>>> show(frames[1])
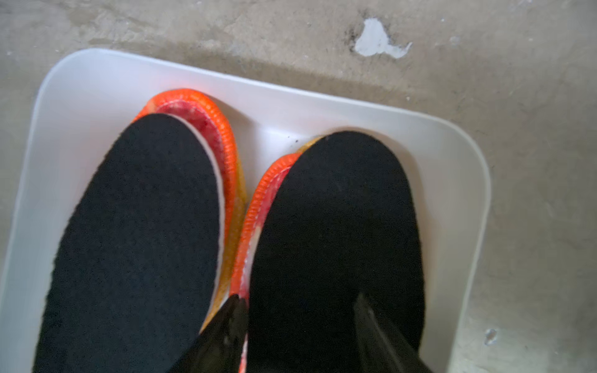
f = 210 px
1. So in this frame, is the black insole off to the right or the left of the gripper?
left
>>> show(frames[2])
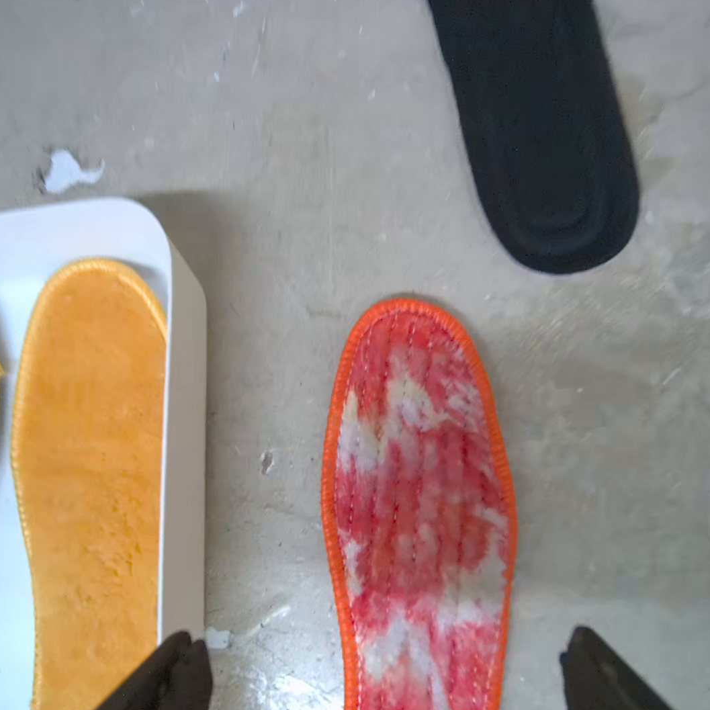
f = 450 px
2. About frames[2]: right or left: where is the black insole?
right
